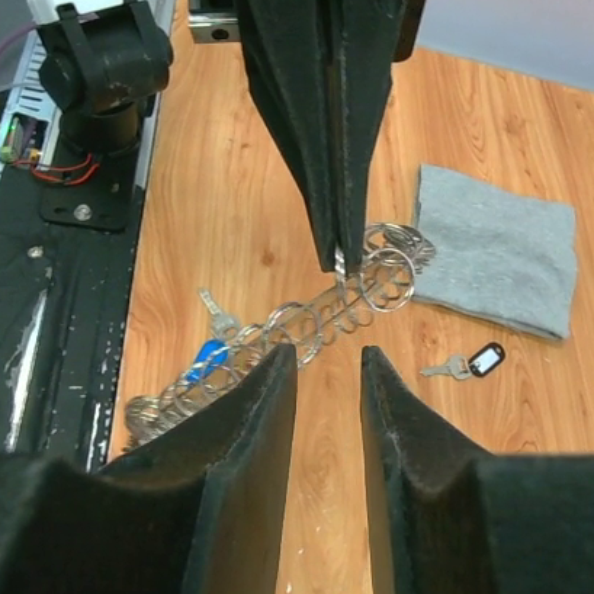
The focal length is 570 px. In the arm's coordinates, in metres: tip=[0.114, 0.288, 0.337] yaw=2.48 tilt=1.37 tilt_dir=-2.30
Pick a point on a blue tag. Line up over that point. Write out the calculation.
Blue tag: at (212, 346)
Going straight down, the gripper lands at: (189, 505)
Error right in the picture ≈ 0.001 m
Error up in the picture ≈ 0.124 m
Picture right, in the arm's axes = (cos(yaw), sin(yaw)) = (cos(2.48), sin(2.48)) = (-0.789, 0.614)
Picture up, in the arm's axes = (-sin(yaw), cos(yaw)) = (-0.614, -0.789)
Move = error right * picture right + error up * picture up = 0.001 * (-0.789, 0.614) + 0.124 * (-0.614, -0.789) = (-0.077, -0.097) m
Target = tip + move = (0.114, 0.288) + (-0.077, -0.097) = (0.037, 0.191) m
Distance to move = sqrt((-0.077)^2 + (-0.097)^2) = 0.124 m
Lined up already (within 0.02 m)? 0.124 >= 0.02, so no
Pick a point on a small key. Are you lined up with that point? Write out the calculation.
Small key: at (458, 365)
Going straight down, the gripper lands at: (189, 505)
Error right in the picture ≈ 0.233 m
Error up in the picture ≈ 0.138 m
Picture right, in the arm's axes = (cos(yaw), sin(yaw)) = (cos(2.48), sin(2.48)) = (-0.789, 0.614)
Picture up, in the arm's axes = (-sin(yaw), cos(yaw)) = (-0.614, -0.789)
Move = error right * picture right + error up * picture up = 0.233 * (-0.789, 0.614) + 0.138 * (-0.614, -0.789) = (-0.269, 0.034) m
Target = tip + move = (0.114, 0.288) + (-0.269, 0.034) = (-0.155, 0.322) m
Distance to move = sqrt((-0.269)^2 + 0.034^2) = 0.271 m
Lined up (within 0.02 m)? 0.271 >= 0.02, so no
